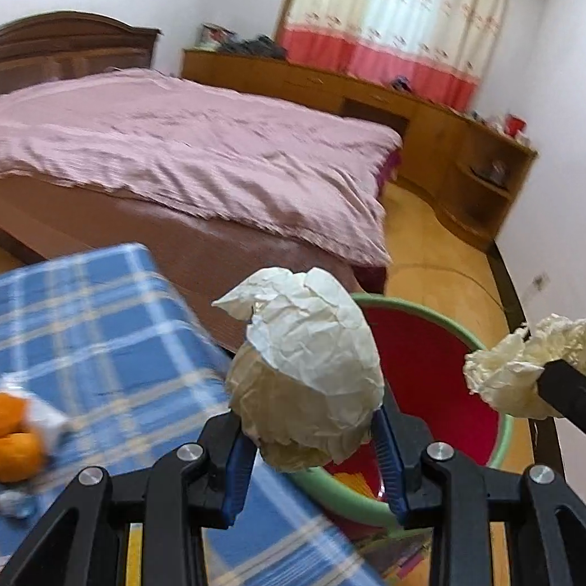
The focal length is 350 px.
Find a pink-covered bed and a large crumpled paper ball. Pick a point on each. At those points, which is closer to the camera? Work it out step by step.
Pink-covered bed: pixel (178, 152), depth ~ 81.4 cm
Large crumpled paper ball: pixel (307, 371), depth ~ 7.3 cm
Comparison: 7.3 < 81.4
Closer: large crumpled paper ball
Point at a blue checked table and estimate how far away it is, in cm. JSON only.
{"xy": [100, 331], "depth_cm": 27.3}
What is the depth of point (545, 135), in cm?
165.4
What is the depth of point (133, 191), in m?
0.696
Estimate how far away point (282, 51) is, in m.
2.551
